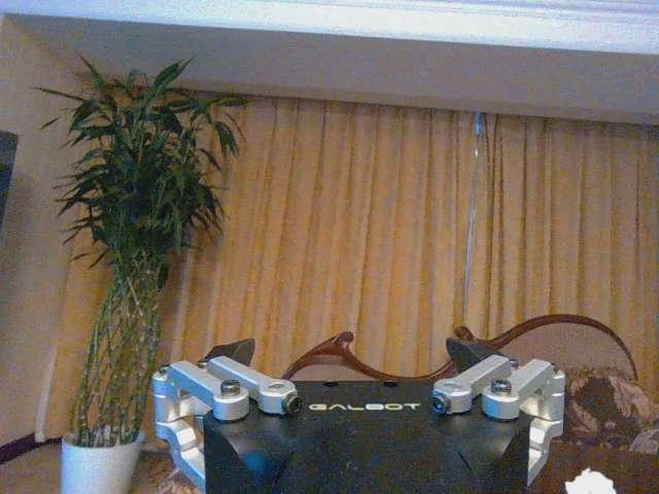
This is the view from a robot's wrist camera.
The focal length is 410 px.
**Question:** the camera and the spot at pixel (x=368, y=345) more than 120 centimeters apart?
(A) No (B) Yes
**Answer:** B

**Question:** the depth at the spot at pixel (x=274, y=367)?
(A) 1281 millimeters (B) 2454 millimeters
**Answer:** B

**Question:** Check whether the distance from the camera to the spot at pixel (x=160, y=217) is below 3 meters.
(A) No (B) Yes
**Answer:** B

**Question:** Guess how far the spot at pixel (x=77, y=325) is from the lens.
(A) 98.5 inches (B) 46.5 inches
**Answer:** A

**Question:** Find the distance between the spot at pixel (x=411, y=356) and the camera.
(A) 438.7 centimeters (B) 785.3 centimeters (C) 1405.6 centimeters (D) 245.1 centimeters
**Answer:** D

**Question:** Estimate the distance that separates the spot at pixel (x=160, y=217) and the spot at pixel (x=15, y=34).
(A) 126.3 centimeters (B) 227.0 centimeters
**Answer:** A

